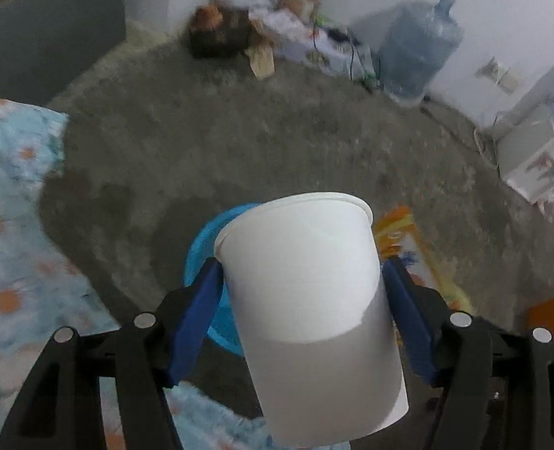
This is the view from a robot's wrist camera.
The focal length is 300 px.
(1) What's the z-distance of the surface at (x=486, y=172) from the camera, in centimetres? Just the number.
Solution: 104.5
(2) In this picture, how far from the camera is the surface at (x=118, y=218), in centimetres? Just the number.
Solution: 64.8
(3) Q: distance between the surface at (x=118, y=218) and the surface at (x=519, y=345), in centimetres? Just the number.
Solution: 74.1
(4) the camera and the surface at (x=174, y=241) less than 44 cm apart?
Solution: No.
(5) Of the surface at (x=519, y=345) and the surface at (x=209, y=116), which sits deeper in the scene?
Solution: surface at (x=209, y=116)
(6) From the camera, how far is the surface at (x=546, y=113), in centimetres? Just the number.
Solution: 80.0
